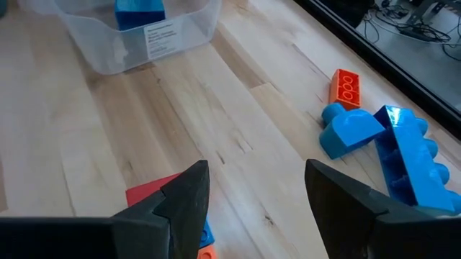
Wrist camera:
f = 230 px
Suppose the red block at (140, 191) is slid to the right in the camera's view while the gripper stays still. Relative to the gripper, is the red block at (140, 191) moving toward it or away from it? Toward it
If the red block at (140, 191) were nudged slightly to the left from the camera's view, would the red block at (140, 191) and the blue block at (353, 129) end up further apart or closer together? Further apart
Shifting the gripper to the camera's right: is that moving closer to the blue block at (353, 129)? Yes
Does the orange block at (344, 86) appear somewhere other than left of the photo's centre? Yes
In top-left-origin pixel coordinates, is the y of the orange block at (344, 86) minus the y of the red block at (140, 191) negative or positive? Negative
